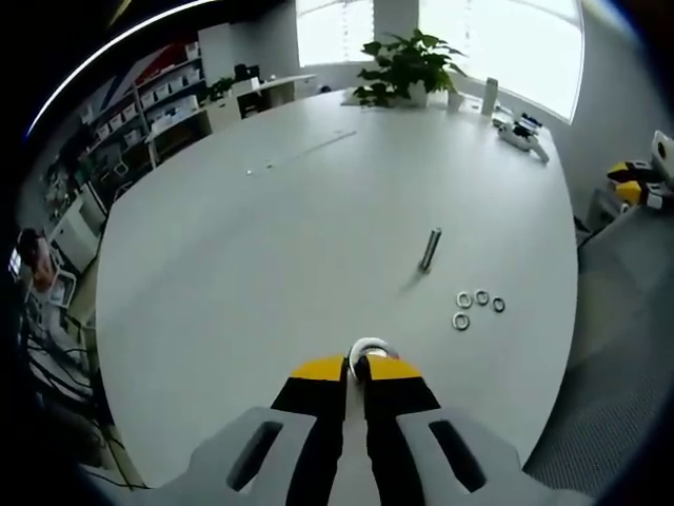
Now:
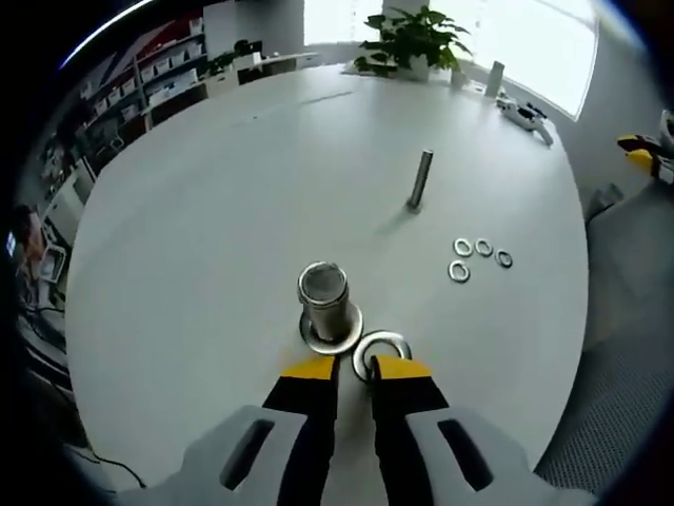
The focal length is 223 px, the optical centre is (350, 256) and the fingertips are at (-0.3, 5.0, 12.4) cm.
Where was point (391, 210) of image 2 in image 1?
[404, 273]
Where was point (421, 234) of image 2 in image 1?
[431, 293]
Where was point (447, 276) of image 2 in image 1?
[450, 326]
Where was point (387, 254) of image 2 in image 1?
[404, 313]
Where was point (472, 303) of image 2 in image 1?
[471, 348]
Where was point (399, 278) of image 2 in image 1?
[415, 332]
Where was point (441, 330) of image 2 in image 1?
[447, 368]
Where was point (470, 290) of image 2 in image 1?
[470, 337]
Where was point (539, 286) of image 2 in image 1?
[528, 324]
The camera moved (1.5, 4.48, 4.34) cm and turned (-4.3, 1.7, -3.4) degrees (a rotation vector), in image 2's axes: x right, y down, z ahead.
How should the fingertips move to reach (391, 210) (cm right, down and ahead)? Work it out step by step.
Same point in image 1: (404, 273)
Lens distortion: small
Corrected for the turn = (404, 273) rotated by (4.3, -1.7, 3.4) degrees = (396, 259)
Shift in y = 259 - 210 = 49 px
Pixels from centre = 259 - 256 = 3 px
Depth = (focal length · move down - pixels from centre · move ahead) / shift = (223 · 4.48 - 3 · 4.34) / 49 = (999.04 - 13.02) / 49 = 986.02 / 49 = 20.1 cm
Right of the camera = (x - centre x) · depth / focal length = (391 - 350) · 20.1 / 223 = 3.7 cm
Down from the camera = (y - centre y) · depth / focal length = (210 - 256) · 20.1 / 223 = -4.1 cm
Offset = (right, down, depth) - fingertips = (3.7, -4.1, 20.1) - (-0.3, 5.0, 12.4) = (4.0, -9.1, 7.7) cm
Between the fingers? no
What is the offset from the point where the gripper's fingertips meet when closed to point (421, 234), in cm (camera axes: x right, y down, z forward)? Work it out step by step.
Same point in image 1: (431, 293)
Lens distortion: too large to triangulate
Depth ≈ 18.0 cm
Right of the camera ≈ 6.0 cm
Down from the camera ≈ -1.8 cm
Offset = (right, down, depth) - fingertips = (6.0, -1.8, 18.0) - (-0.3, 5.0, 12.4) = (6.3, -6.8, 5.6) cm
Between the fingers? no
